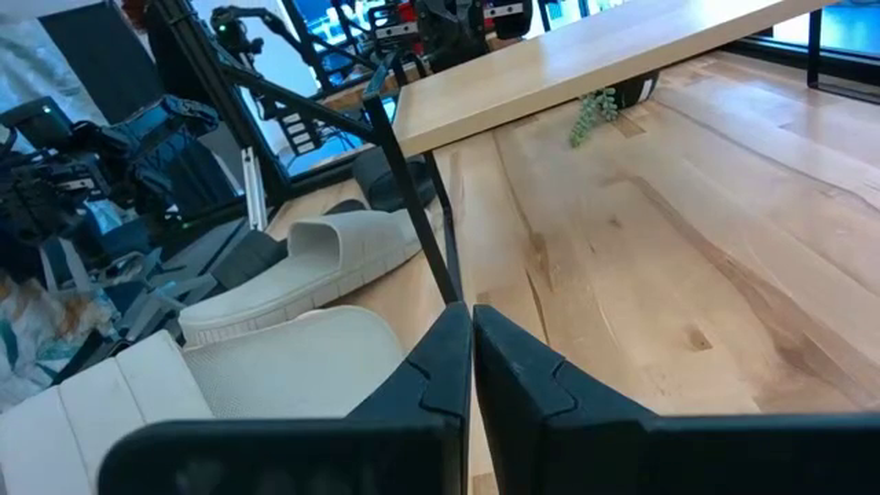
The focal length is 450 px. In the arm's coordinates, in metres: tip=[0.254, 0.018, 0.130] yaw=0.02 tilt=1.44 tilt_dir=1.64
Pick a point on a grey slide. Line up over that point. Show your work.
Grey slide: pixel (310, 268)
Where the gripper would land: below the picture
Error right in the picture ≈ -0.172 m
Error up in the picture ≈ 0.266 m
Picture right, in the arm's axes = (cos(yaw), sin(yaw)) = (cos(0.02), sin(0.02)) = (1.000, 0.020)
Picture up, in the arm's axes = (-sin(yaw), cos(yaw)) = (-0.020, 1.000)
Move = error right × picture right + error up × picture up = -0.172 × (1.000, 0.020) + 0.266 × (-0.020, 1.000) = (-0.177, 0.263) m
Target = tip + move = (0.254, 0.018) + (-0.177, 0.263) = (0.077, 0.281) m
Length of the move = √((-0.177)² + 0.263²) = 0.317 m
Lined up already (within 0.02 m)? 0.317 ≥ 0.02, so no
